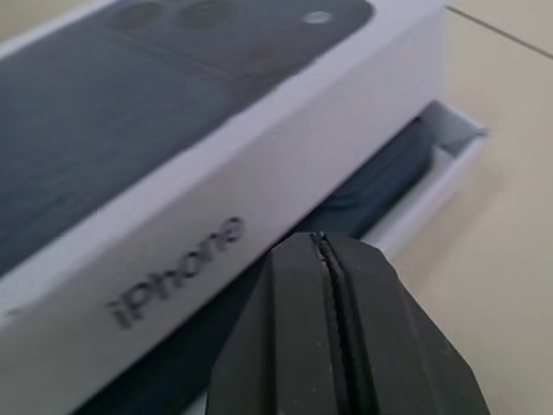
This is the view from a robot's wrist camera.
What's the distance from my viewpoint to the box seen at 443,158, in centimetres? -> 14.4 cm
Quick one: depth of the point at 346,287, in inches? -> 2.9 in
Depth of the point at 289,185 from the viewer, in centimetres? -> 11.0 cm
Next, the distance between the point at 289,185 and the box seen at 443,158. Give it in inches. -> 2.1 in
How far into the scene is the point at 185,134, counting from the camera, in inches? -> 4.1 in
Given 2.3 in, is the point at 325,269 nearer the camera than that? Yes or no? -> No
